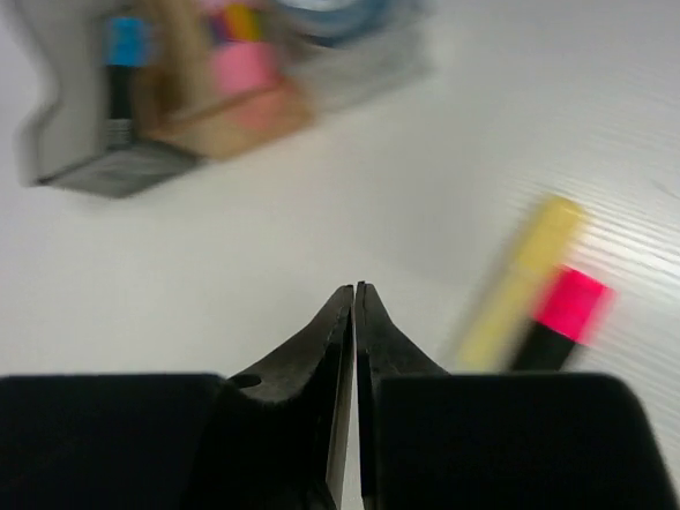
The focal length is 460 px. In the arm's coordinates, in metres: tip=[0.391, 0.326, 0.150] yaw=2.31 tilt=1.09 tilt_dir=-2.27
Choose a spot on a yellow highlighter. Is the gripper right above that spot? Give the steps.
Yellow highlighter: pixel (543, 247)
Spot straight below the gripper: (416, 309)
Error right in the image ≈ 0.069 m
Error up in the image ≈ 0.029 m
Image right, in the arm's axes = (cos(yaw), sin(yaw)) = (cos(2.31), sin(2.31)) = (-0.674, 0.739)
Image up, in the arm's axes = (-sin(yaw), cos(yaw)) = (-0.739, -0.674)
Move = error right × image right + error up × image up = 0.069 × (-0.674, 0.739) + 0.029 × (-0.739, -0.674) = (-0.068, 0.031) m
New position = tip + move = (0.391, 0.326) + (-0.068, 0.031) = (0.323, 0.357) m
Length of the move = √((-0.068)² + 0.031²) = 0.075 m
Lined up (within 0.02 m)? 0.075 ≥ 0.02, so no
